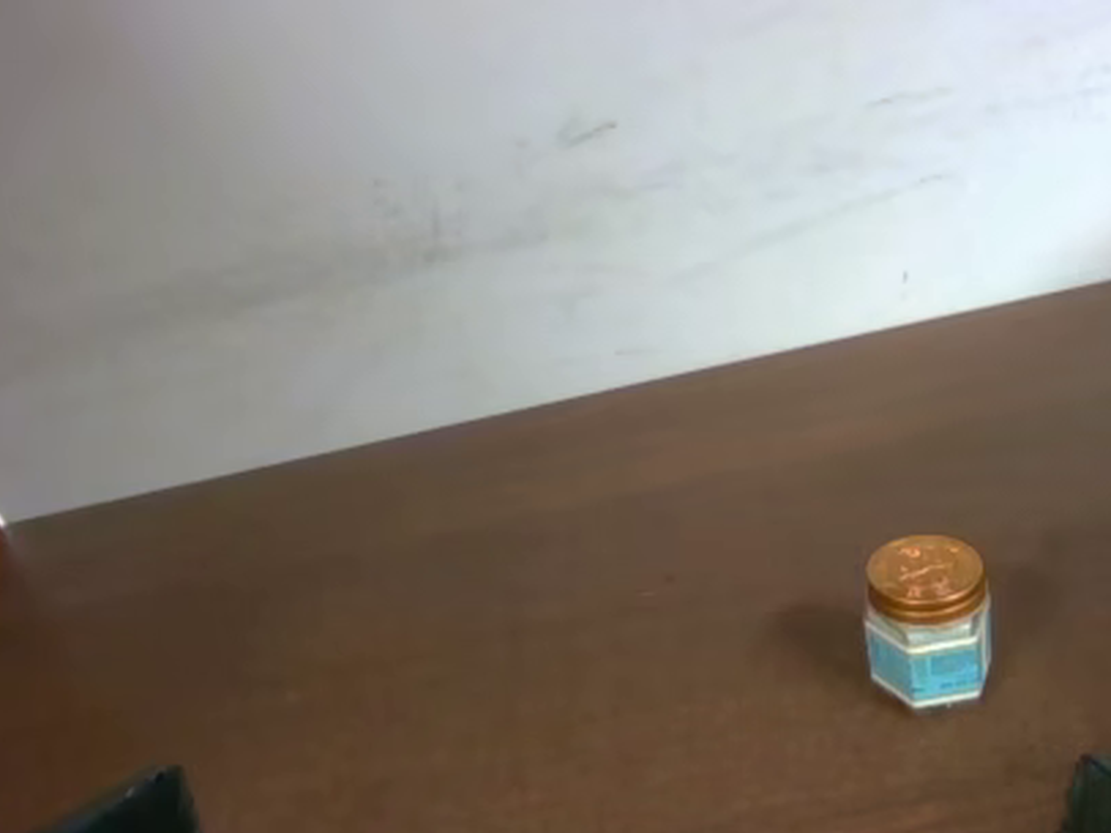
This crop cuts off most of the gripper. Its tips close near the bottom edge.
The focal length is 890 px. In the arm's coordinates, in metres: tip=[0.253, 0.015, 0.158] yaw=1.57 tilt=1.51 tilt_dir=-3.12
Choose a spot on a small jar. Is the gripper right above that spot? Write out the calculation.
Small jar: pixel (929, 637)
Where the gripper would land: below the picture
Offset right in the picture ≈ 0.069 m
Offset up in the picture ≈ 0.170 m
Picture right, in the arm's axes = (cos(yaw), sin(yaw)) = (cos(1.57), sin(1.57)) = (0.001, 1.000)
Picture up, in the arm's axes = (-sin(yaw), cos(yaw)) = (-1.000, 0.001)
Move = offset right × picture right + offset up × picture up = 0.069 × (0.001, 1.000) + 0.170 × (-1.000, 0.001) = (-0.170, 0.069) m
Target = tip + move = (0.253, 0.015) + (-0.170, 0.069) = (0.083, 0.084) m
Length of the move = √((-0.170)² + 0.069²) = 0.183 m
Lined up (within 0.02 m)? 0.183 ≥ 0.02, so no
